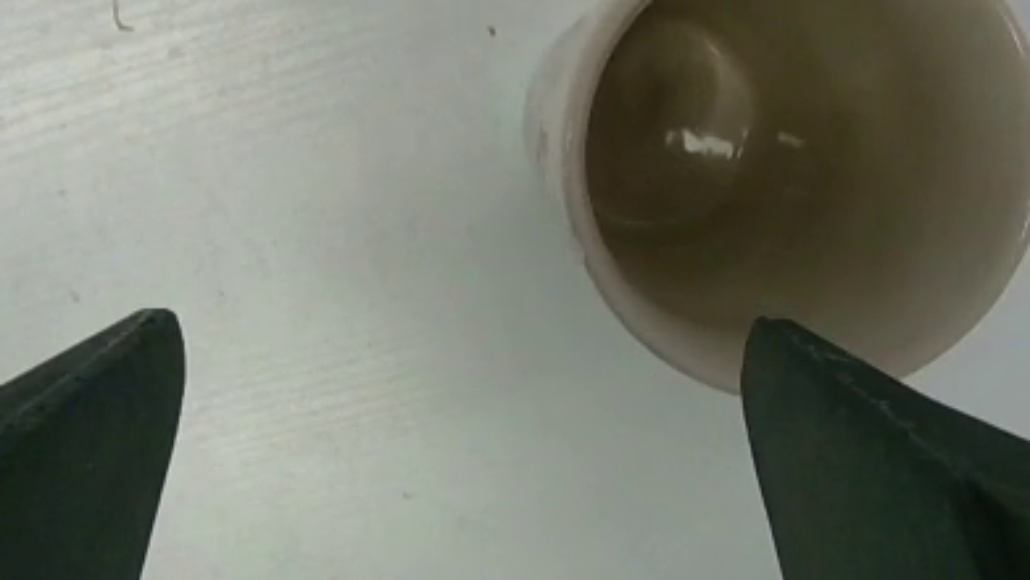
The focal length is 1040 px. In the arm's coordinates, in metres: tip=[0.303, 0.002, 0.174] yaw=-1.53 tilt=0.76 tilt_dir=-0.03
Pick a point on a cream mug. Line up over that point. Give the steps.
Cream mug: at (788, 125)
Spot straight below the gripper: (432, 200)
Error right in the image: about 0.102 m
Error up in the image: about 0.025 m
Image right, in the arm's axes = (cos(yaw), sin(yaw)) = (cos(-1.53), sin(-1.53)) = (0.041, -0.999)
Image up, in the arm's axes = (-sin(yaw), cos(yaw)) = (0.999, 0.041)
Move = error right * image right + error up * image up = 0.102 * (0.041, -0.999) + 0.025 * (0.999, 0.041) = (0.029, -0.101) m
Target = tip + move = (0.303, 0.002) + (0.029, -0.101) = (0.332, -0.099) m
Length of the move = sqrt(0.029^2 + (-0.101)^2) = 0.105 m
Lined up before moving (within 0.02 m)? 0.105 >= 0.02, so no
